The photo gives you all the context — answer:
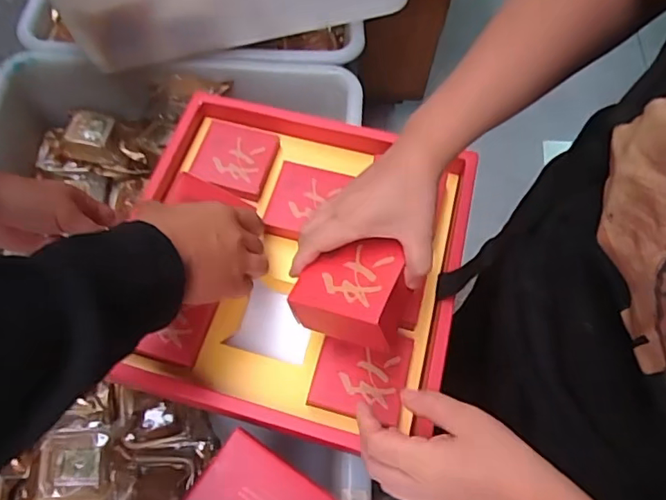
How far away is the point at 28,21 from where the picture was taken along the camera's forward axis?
0.77 meters

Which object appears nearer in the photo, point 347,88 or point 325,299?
point 325,299

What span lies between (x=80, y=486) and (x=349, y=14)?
0.66 metres

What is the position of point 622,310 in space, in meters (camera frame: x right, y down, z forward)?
(0.149, 0.031, 0.279)

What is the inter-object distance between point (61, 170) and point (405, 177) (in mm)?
579

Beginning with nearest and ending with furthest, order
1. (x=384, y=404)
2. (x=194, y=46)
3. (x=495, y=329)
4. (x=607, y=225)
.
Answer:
(x=607, y=225)
(x=495, y=329)
(x=384, y=404)
(x=194, y=46)

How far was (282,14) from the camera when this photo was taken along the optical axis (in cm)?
68.9

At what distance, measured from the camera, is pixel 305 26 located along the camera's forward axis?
2.389ft

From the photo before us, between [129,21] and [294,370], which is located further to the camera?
[129,21]

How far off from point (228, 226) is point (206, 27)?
1.158ft

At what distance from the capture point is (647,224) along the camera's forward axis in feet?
0.81

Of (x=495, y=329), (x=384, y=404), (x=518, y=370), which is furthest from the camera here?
(x=384, y=404)

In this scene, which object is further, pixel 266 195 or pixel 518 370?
pixel 266 195

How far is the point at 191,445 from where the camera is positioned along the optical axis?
1.986 feet

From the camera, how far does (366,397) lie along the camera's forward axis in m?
0.50

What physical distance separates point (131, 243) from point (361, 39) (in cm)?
51.3

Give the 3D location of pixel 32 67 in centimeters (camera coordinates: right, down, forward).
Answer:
(-42.3, -25.6, 73.5)

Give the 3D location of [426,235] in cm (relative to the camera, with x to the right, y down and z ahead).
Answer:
(7.5, -1.1, 43.1)

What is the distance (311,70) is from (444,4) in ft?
1.92

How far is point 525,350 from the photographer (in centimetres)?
38.9

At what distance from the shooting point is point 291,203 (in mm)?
587

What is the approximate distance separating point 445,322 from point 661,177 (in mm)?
307

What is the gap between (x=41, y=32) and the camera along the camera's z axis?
2.570 ft
